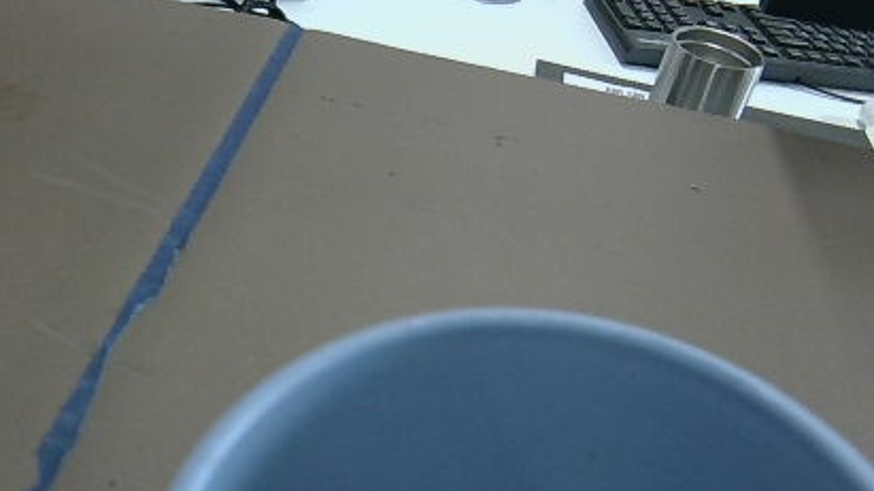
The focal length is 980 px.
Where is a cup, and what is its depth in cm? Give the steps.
Pixel: (709, 73)
Endpoints: (663, 59), (756, 83)
Size in the image = √((756 - 663)² + (83 - 59)²) = 96 px
True size ≈ 5.5 cm
Depth = focal length · true size / size in the image = 980 · 5.5 / 96 = 56.1 cm
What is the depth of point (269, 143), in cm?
45.8
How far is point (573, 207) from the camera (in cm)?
45.9
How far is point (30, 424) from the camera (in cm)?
30.6
